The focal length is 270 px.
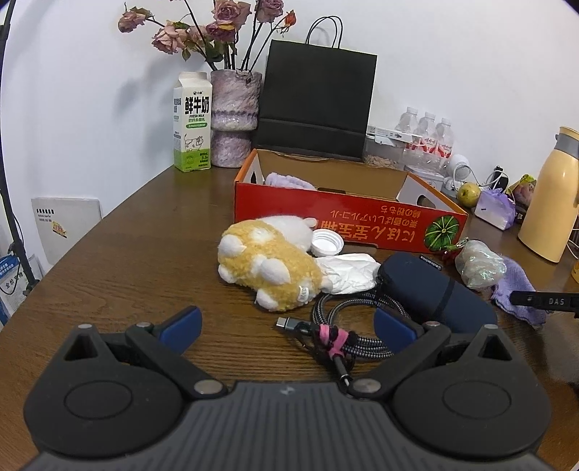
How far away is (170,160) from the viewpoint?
2.348 ft

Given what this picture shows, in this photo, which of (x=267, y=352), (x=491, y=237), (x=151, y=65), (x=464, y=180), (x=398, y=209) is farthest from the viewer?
(x=464, y=180)

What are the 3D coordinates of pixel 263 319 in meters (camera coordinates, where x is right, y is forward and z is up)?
(-0.021, 0.222, -0.066)

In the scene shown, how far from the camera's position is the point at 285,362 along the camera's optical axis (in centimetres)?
18.6

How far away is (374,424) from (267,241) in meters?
0.19

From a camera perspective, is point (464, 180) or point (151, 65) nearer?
point (151, 65)

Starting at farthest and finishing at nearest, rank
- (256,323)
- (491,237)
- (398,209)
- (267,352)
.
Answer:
(491,237) → (398,209) → (256,323) → (267,352)

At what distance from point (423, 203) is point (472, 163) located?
0.49 metres

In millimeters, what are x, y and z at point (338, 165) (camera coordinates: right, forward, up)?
(100, 513, 150)

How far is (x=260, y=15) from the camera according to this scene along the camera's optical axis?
40.1 cm

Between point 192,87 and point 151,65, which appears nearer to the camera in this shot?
point 192,87

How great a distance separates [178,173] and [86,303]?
419mm

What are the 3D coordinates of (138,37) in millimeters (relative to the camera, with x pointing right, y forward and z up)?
(-433, 521, 590)

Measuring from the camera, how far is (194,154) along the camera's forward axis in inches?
22.20

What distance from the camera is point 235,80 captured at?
0.51m

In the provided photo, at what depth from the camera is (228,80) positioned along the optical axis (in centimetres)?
51.1

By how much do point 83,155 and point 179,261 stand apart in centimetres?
76.2

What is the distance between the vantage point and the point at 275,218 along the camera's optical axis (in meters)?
0.28

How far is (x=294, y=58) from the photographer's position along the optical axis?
51.1 centimetres

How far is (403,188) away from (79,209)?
3.389 ft

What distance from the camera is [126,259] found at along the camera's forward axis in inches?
10.52

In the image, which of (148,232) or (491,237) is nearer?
(148,232)

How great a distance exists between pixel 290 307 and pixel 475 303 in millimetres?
183
